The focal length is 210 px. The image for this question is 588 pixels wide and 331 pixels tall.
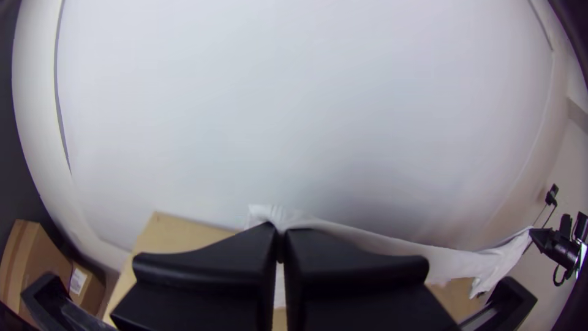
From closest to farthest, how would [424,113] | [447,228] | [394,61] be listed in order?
[394,61] < [424,113] < [447,228]

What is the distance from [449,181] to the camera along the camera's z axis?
50.2 centimetres

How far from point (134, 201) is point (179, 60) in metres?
0.434

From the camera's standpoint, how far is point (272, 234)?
0.264ft

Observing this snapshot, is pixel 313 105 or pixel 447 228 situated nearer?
pixel 313 105

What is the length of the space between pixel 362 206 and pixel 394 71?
0.351m

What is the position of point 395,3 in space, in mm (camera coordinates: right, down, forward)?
(220, -314, 266)

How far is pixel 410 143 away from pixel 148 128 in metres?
0.605

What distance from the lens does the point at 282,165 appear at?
1.514 ft

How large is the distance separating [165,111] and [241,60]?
0.634ft

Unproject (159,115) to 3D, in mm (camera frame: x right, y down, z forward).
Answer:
(-259, -113, 391)

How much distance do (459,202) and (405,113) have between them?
47.9 cm

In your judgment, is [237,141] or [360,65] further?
[237,141]

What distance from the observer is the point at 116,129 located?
401mm

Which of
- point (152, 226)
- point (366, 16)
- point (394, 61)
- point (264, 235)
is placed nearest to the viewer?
point (264, 235)

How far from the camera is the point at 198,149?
1.430 feet

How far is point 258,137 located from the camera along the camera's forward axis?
0.424 m

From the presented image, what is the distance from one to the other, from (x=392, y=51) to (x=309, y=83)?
0.608 ft

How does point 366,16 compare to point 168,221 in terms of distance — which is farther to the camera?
point 168,221

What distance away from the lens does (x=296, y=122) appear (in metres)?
0.408

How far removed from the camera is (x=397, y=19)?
28.5 centimetres

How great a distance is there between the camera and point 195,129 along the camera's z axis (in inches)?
16.19

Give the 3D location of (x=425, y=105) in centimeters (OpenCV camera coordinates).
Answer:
(32.7, -14.1, 38.0)
